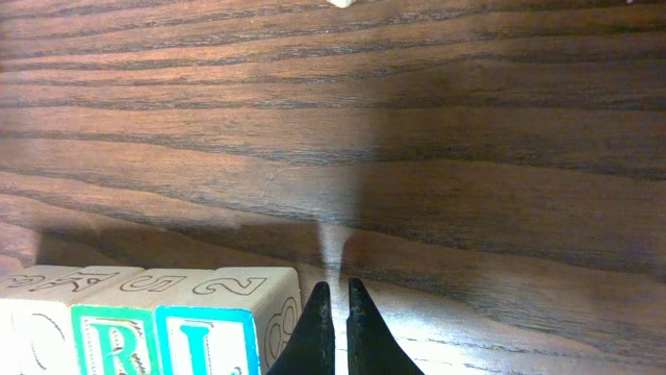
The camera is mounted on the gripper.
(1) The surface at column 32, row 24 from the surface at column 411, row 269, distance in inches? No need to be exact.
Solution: approx. 7 inches
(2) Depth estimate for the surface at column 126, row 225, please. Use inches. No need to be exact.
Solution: approx. 5 inches
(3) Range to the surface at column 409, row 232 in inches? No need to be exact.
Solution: approx. 4 inches
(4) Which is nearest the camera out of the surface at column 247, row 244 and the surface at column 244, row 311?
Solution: the surface at column 244, row 311
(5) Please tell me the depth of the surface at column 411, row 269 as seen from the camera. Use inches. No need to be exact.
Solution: approx. 4 inches
